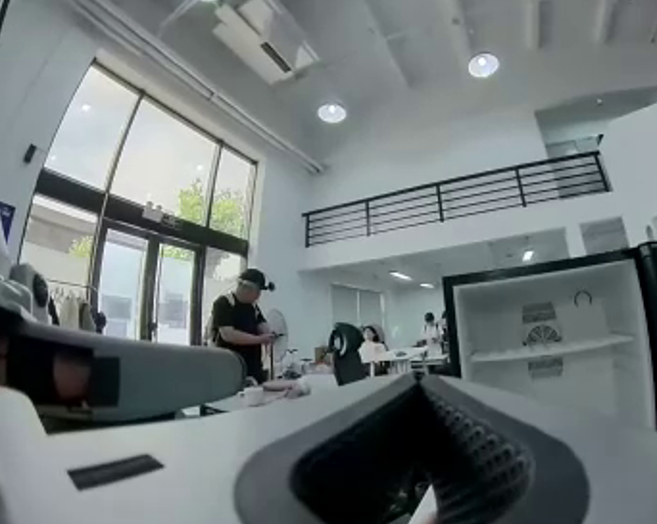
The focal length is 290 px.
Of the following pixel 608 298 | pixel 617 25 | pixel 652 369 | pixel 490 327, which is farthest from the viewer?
pixel 617 25

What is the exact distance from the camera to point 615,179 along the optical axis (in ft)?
8.845

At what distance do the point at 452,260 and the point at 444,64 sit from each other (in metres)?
3.788

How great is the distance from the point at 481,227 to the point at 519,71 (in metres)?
3.284

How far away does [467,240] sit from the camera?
4.314m

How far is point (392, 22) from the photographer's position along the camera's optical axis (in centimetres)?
376.6

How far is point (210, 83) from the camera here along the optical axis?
4021 millimetres

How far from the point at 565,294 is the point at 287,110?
19.784 ft

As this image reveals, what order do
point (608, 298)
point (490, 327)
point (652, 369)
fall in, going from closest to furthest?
point (652, 369)
point (608, 298)
point (490, 327)

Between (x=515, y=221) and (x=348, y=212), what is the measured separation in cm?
312.6

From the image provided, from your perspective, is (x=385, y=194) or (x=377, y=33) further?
(x=385, y=194)

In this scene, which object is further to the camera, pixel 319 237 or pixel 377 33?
pixel 319 237

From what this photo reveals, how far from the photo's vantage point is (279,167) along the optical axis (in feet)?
18.378

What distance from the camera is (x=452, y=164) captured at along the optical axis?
4.608 m

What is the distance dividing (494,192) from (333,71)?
3.736m

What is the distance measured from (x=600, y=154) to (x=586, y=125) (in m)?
0.942

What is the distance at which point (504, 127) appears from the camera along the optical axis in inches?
162.86

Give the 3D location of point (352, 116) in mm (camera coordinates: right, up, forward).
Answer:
(402, 3231, 6029)

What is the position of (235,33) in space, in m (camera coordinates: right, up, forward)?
(-1.615, 3.307, 3.734)

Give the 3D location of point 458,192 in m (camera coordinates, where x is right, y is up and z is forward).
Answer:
(2.175, 1.191, 4.504)

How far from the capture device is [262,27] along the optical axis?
11.826 ft

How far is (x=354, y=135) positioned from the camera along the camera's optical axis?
19.331 feet
